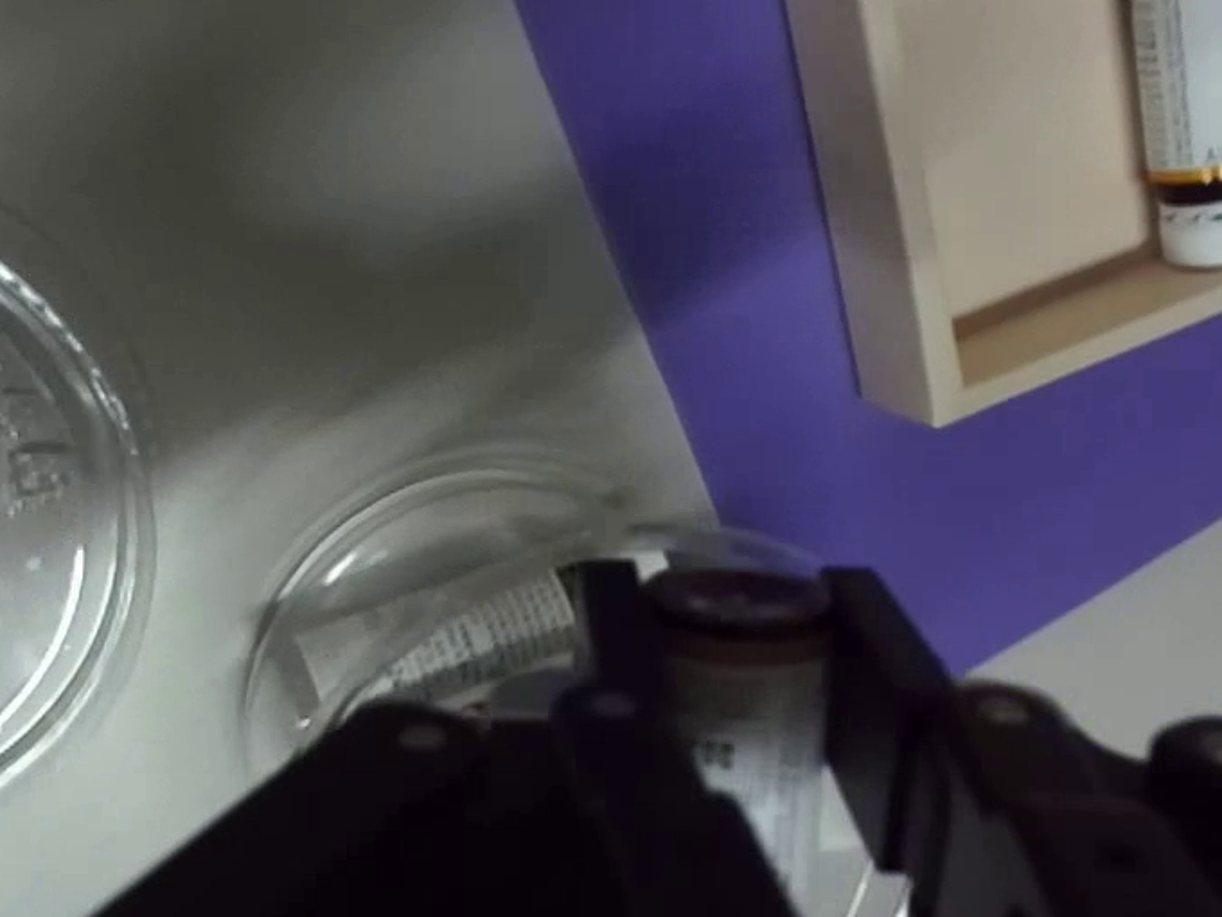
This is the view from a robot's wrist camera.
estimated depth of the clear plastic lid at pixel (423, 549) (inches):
10.3
